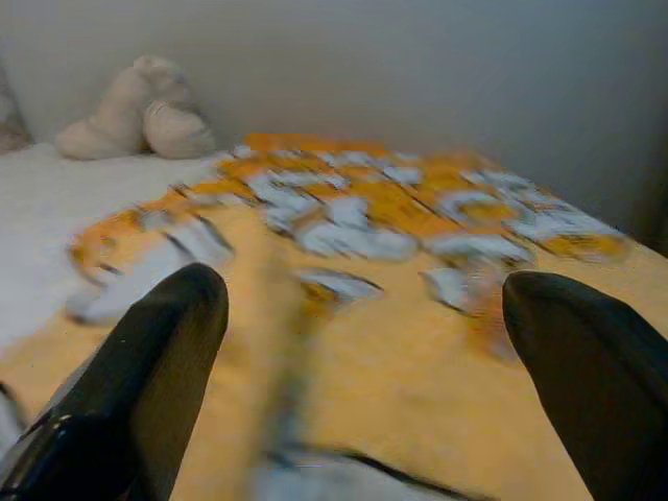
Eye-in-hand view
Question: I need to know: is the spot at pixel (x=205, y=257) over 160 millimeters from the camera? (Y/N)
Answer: Y

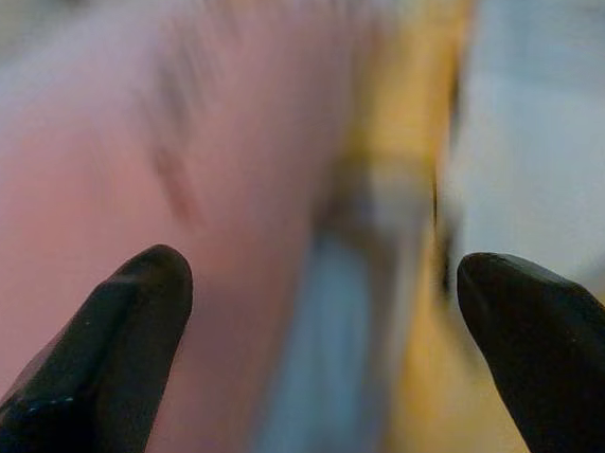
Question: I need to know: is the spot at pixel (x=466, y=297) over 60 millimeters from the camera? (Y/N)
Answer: Y

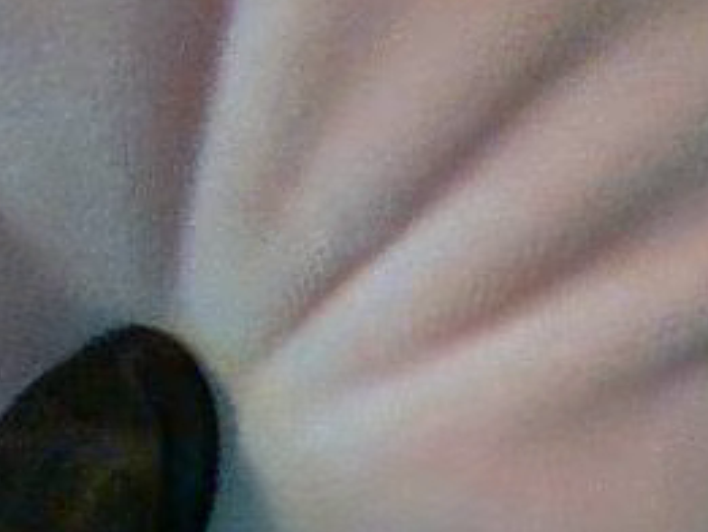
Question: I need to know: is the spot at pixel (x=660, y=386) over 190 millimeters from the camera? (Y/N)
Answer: N

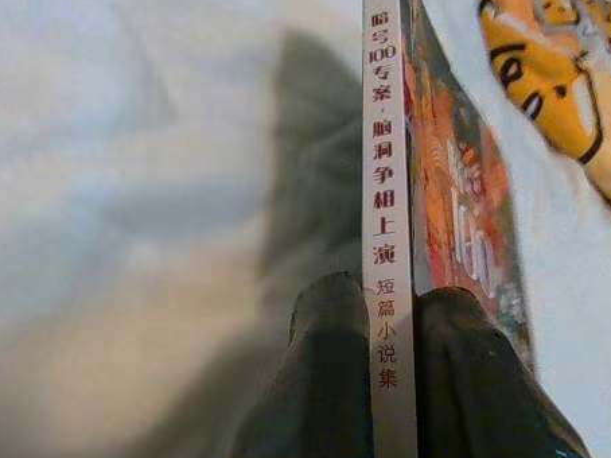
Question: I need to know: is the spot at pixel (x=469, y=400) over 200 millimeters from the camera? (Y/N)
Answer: N

